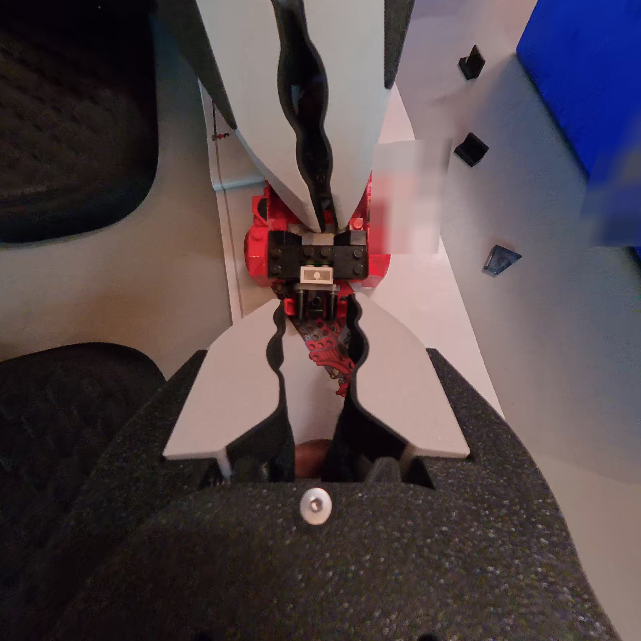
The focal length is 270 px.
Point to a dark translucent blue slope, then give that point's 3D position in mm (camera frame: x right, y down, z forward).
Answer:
[501, 259], at (103, -35, 153)

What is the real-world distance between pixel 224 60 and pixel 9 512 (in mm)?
204

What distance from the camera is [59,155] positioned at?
0.520ft

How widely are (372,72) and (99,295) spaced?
177 mm

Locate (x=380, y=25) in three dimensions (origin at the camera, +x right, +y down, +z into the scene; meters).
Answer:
(0.020, -0.098, 0.089)

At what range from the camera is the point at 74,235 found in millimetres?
167

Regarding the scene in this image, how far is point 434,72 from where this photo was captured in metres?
0.187

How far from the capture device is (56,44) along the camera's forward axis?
176mm

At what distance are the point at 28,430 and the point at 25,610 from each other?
0.069 m

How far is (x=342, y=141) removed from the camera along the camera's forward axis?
109 mm

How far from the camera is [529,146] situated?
171 millimetres

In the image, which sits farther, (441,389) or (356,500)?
(441,389)

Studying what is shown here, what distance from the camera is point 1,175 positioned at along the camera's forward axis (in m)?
0.156

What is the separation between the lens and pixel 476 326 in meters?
0.147

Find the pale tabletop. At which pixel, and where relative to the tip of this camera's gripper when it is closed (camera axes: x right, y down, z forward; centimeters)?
[104, 294], offset (-12.6, -0.5, 1.4)

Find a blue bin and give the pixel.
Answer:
(582,86)

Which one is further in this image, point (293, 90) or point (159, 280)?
point (159, 280)

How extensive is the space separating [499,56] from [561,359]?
211 millimetres

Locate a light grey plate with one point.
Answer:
(316,275)

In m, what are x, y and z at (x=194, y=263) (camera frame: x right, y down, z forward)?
(-0.076, -0.034, 0.161)
